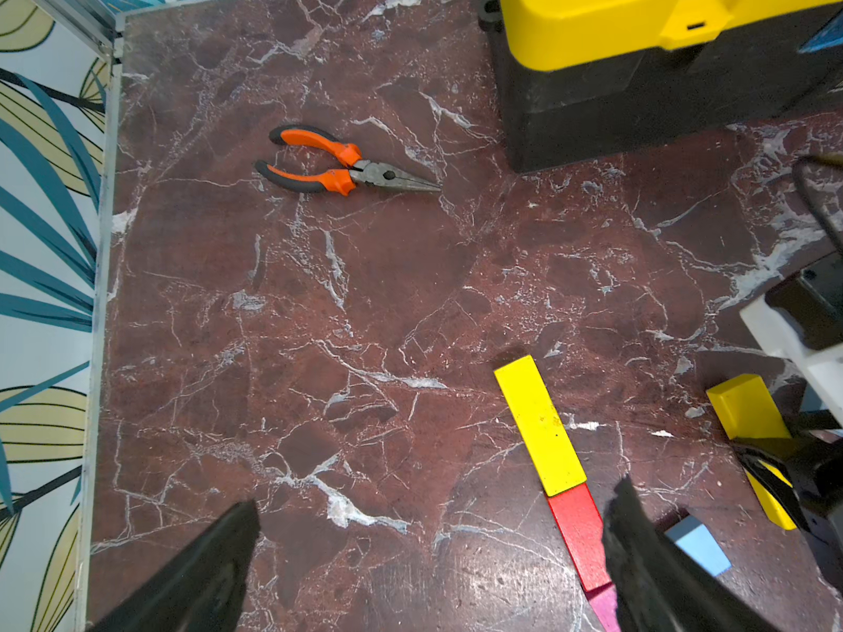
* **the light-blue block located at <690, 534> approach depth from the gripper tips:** 9 centimetres
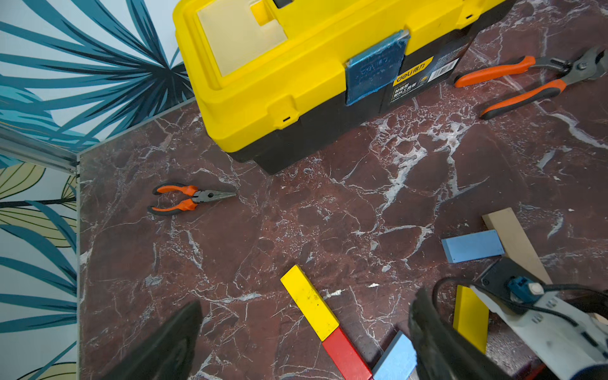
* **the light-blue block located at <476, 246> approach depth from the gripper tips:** 15 centimetres
